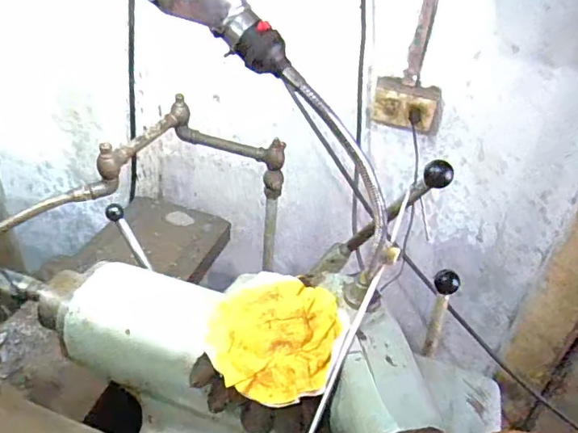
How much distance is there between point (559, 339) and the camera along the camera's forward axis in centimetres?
119.1

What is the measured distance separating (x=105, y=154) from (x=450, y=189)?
0.738 meters

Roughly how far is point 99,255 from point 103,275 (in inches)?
12.05

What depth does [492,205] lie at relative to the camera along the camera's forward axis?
1.098 m

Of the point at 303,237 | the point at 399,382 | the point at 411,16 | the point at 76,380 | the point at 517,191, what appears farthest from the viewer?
the point at 303,237

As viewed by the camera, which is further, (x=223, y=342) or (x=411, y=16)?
(x=411, y=16)

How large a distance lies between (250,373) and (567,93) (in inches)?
29.51

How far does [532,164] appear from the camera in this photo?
1014 millimetres

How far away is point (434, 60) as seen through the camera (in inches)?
37.97

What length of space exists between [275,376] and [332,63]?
0.670 meters

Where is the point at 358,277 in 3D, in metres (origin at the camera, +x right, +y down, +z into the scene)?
(0.076, 0.067, 0.571)

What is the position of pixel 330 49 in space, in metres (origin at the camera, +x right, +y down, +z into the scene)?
(0.080, -0.319, 0.994)

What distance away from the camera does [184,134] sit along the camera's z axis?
0.805m

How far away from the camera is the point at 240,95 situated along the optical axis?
118.7 centimetres

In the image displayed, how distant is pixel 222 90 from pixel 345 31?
351 millimetres

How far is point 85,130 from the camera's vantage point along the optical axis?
1342 mm

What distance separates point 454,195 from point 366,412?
0.729 meters

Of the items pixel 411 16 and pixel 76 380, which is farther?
pixel 411 16

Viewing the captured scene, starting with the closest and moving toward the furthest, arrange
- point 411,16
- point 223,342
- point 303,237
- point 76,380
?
point 223,342 < point 76,380 < point 411,16 < point 303,237

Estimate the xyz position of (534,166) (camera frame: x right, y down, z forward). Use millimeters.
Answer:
(480, -97, 1017)

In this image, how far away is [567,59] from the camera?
87.6 cm

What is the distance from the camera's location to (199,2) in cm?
40.1

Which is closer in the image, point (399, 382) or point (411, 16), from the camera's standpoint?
point (399, 382)
